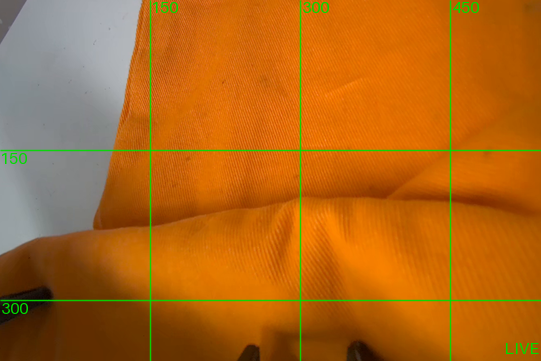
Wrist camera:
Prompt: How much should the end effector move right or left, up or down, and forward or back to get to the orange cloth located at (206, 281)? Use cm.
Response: It needs 3.8 cm to the left, 1.4 cm up and 2.0 cm forward.

